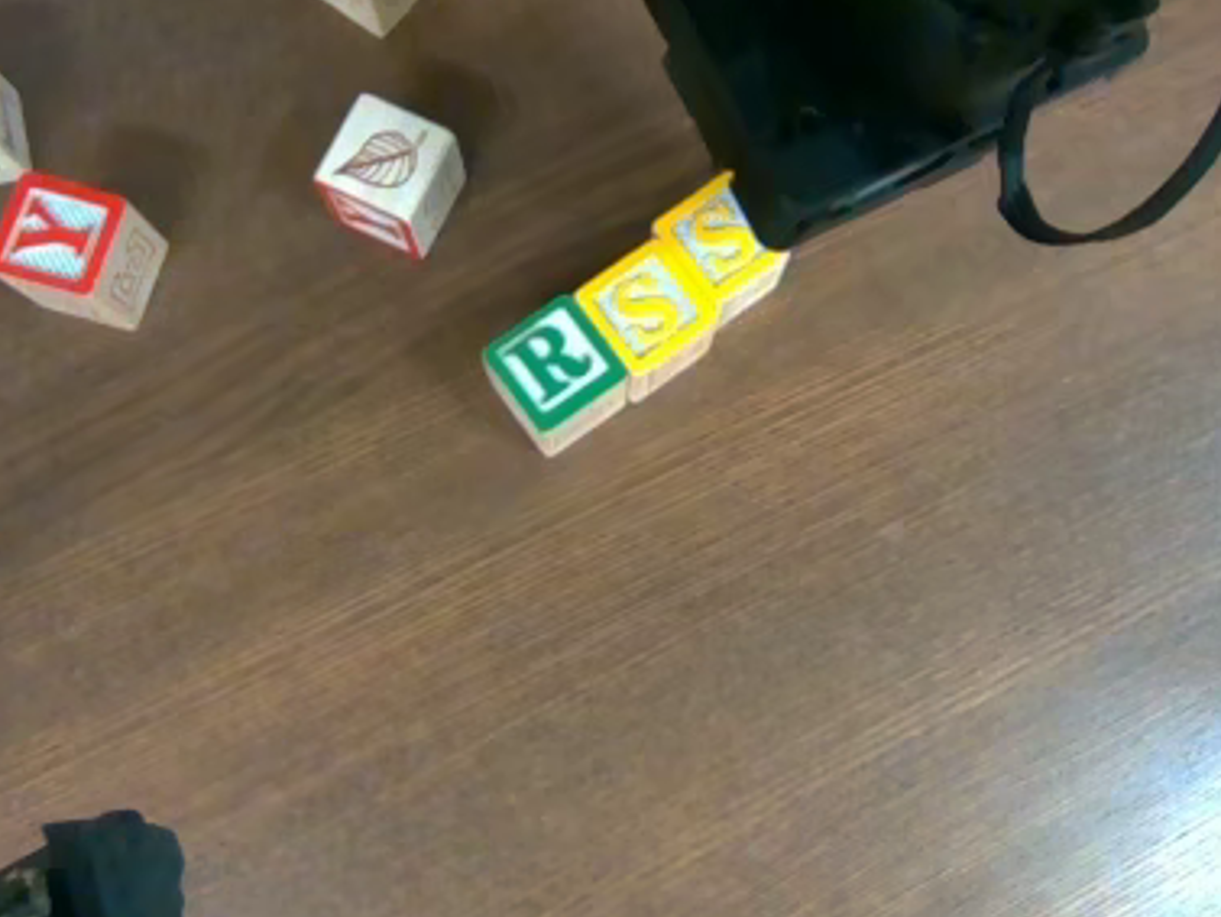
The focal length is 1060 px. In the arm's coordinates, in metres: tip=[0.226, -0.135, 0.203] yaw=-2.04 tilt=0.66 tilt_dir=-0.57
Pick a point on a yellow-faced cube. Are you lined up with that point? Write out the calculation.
Yellow-faced cube: at (649, 302)
Where the gripper would land if it went straight down: (636, 756)
Offset right in the picture ~ 0.000 m
Offset up in the picture ~ 0.126 m
Picture right, in the arm's axes = (cos(yaw), sin(yaw)) = (cos(-2.04), sin(-2.04)) = (-0.452, -0.892)
Picture up, in the arm's axes = (-sin(yaw), cos(yaw)) = (0.892, -0.452)
Move = offset right * picture right + offset up * picture up = 0.000 * (-0.452, -0.892) + 0.126 * (0.892, -0.452) = (0.112, -0.057) m
Goal = tip + move = (0.226, -0.135) + (0.112, -0.057) = (0.338, -0.192) m
Distance to move = sqrt(0.112**2 + (-0.057)**2) = 0.126 m
Lined up (within 0.02 m)? 0.126 >= 0.02, so no
